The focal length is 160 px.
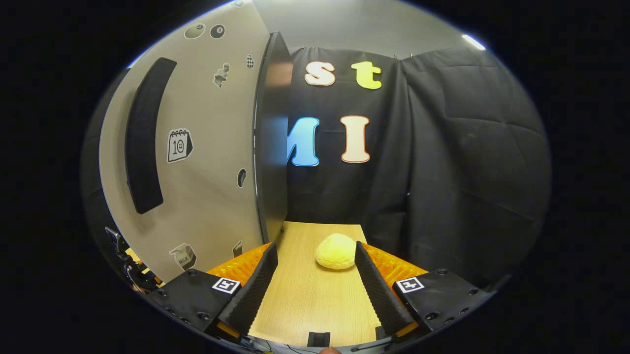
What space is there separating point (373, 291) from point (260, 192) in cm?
34.7

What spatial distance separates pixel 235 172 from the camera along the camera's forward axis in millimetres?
271

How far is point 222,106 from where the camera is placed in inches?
7.72

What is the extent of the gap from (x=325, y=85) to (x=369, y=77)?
309mm

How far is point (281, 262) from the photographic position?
0.495 m

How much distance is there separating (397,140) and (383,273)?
2.883 feet

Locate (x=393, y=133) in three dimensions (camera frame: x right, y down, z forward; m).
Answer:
(0.450, -0.310, 0.787)

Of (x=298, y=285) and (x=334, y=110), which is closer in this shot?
(x=298, y=285)

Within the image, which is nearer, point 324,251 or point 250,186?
point 250,186

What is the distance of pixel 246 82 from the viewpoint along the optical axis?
9.61 inches

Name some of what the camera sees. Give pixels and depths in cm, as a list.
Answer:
- yellow bun [335,251]: 46.6 cm

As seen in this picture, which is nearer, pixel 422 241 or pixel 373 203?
pixel 422 241

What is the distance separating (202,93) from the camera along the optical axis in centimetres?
13.7

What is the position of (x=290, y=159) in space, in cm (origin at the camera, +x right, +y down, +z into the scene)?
(-13.8, -12.6, 80.8)

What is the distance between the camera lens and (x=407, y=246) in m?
0.673

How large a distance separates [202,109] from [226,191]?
0.164 metres

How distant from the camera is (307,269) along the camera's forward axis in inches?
17.81

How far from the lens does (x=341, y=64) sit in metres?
0.729
